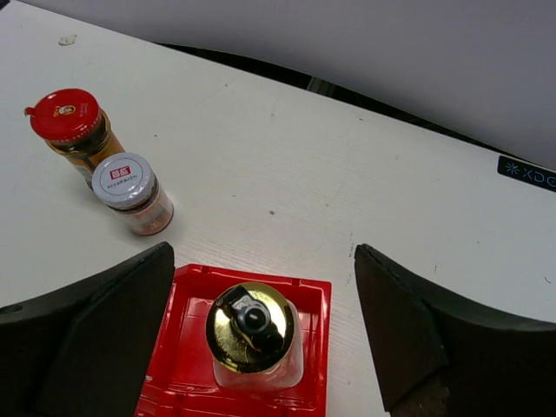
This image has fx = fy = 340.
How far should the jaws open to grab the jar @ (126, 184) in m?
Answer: Approx. 0.059 m
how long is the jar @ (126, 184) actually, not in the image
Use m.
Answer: Approx. 0.104 m
